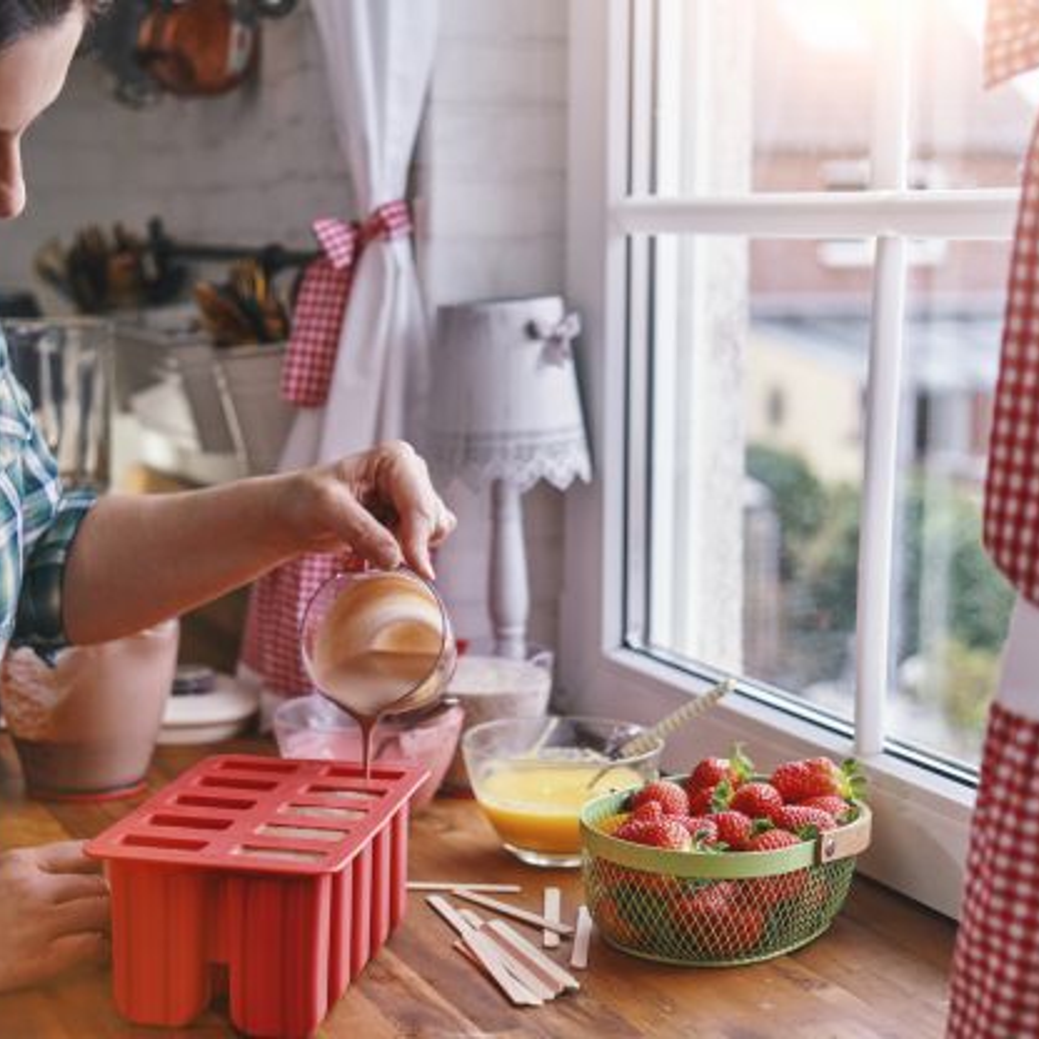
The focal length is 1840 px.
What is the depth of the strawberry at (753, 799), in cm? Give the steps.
Opposite edges: (729, 804), (782, 804)
Physical span ≈ 3.9 cm
Span in pixels = 782 − 729 = 53 px
Depth = focal length × physical span ÷ span in pixels = 1840 × 3.9 ÷ 53 = 135.4 cm
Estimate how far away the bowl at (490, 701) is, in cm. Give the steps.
Opposite edges: (467, 642), (467, 788)
Physical span ≈ 13.9 cm
Span in pixels = 788 − 642 = 146 px
Depth = focal length × physical span ÷ span in pixels = 1840 × 13.9 ÷ 146 = 175.2 cm
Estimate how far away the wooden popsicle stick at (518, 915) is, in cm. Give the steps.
Opposite edges: (451, 890), (570, 933)
Physical span ≈ 9.8 cm
Span in pixels = √((570 − 451)² + (933 − 890)²) = 127 px
Depth = focal length × physical span ÷ span in pixels = 1840 × 9.8 ÷ 127 = 142.0 cm
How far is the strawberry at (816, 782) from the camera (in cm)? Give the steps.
Opposite edges: (768, 781), (864, 779)
Physical span ≈ 7.2 cm
Span in pixels = √((864 − 768)² + (781 − 779)²) = 96 px
Depth = focal length × physical span ÷ span in pixels = 1840 × 7.2 ÷ 96 = 138.0 cm
